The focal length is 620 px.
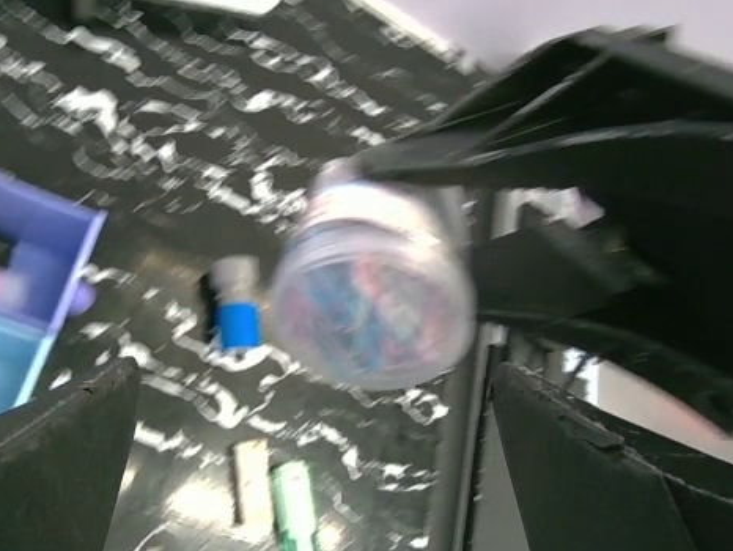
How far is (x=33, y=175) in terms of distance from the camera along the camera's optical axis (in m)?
0.401

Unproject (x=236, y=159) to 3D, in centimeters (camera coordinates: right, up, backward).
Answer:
(-10.5, 9.3, -49.1)

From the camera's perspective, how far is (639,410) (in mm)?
645

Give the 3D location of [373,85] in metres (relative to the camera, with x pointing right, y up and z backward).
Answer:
(0.006, 0.184, -0.602)

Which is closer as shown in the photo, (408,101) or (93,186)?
(93,186)

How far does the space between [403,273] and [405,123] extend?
1.538ft

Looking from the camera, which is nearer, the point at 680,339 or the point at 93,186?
the point at 680,339

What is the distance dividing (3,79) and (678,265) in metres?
0.432

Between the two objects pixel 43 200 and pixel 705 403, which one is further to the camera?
pixel 43 200

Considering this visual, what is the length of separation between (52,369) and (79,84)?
21.3cm

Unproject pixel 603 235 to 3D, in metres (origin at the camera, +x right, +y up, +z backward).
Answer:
(0.087, 0.015, -0.233)

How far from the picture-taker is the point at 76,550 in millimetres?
107

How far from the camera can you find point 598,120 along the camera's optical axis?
0.187 metres

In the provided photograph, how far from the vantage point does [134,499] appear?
1.208 ft

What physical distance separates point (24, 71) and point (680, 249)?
43.1 centimetres

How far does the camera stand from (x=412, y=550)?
1.507 feet

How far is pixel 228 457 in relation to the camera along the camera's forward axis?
40.9 cm

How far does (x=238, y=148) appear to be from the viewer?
495 millimetres

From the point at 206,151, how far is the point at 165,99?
51mm

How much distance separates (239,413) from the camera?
16.65 inches

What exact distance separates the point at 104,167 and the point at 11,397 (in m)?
0.173

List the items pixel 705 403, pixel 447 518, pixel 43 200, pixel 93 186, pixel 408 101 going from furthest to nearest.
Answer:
1. pixel 408 101
2. pixel 447 518
3. pixel 93 186
4. pixel 43 200
5. pixel 705 403

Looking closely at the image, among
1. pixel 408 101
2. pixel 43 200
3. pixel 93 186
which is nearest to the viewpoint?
pixel 43 200
